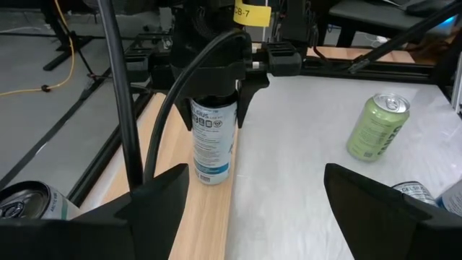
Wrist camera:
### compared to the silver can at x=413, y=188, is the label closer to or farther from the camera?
Closer

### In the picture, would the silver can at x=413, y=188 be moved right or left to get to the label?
Left

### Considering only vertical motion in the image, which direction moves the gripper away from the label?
Down

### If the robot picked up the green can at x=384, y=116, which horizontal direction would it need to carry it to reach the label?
Left

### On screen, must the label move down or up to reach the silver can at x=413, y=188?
Down

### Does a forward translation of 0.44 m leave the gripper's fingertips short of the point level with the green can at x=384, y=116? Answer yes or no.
No

